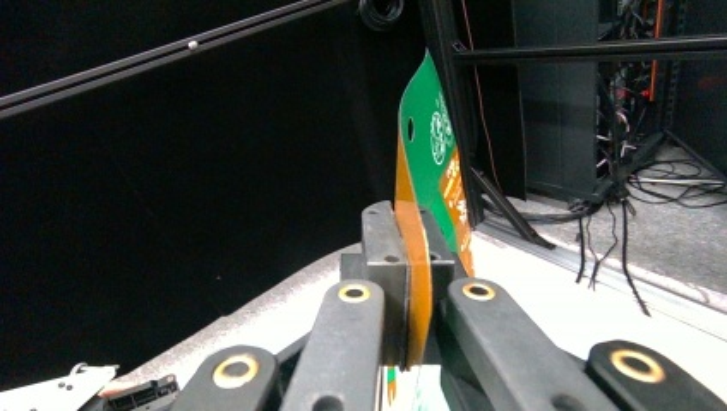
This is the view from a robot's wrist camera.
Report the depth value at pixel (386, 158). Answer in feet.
4.9 feet.
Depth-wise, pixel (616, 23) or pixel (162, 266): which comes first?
Pixel (162, 266).
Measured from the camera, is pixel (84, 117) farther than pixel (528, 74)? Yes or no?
No.
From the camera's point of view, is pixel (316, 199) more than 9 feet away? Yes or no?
No.
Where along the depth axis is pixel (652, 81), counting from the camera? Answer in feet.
5.1 feet.
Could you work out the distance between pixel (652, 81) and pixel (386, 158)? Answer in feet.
3.9 feet.
